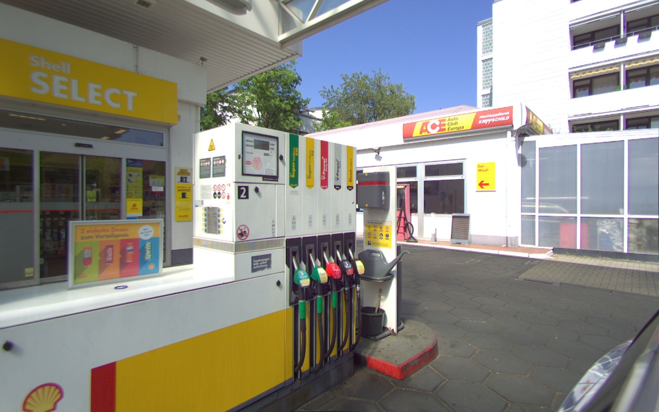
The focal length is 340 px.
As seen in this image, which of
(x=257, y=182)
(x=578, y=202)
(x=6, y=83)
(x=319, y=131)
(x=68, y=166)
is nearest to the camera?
(x=257, y=182)

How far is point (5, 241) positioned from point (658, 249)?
14118mm

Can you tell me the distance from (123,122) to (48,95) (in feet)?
4.01

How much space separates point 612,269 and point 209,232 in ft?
30.5

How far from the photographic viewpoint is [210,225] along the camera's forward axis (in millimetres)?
2284

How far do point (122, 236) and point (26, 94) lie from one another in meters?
5.09

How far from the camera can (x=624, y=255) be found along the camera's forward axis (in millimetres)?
9282

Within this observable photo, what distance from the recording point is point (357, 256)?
929 centimetres

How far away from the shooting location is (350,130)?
1481cm

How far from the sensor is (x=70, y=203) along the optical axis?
594 centimetres

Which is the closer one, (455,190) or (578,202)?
(578,202)

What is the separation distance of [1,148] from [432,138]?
37.6 ft

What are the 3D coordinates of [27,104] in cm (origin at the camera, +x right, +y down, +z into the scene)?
(-474, -148, 542)

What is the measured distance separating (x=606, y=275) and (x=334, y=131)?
13.2 m

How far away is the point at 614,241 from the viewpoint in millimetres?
9504

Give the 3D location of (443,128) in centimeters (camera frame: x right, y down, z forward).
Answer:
(415, -247, 1189)

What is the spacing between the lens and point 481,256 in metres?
9.35

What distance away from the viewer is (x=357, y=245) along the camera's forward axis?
38.9 ft

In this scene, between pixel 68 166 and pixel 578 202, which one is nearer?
pixel 68 166

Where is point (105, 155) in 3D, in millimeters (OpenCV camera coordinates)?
(-4034, -829, 6256)

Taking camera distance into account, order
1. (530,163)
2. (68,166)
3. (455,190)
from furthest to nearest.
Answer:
(455,190), (530,163), (68,166)

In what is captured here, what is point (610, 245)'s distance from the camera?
377 inches

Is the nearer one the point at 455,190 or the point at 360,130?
the point at 360,130
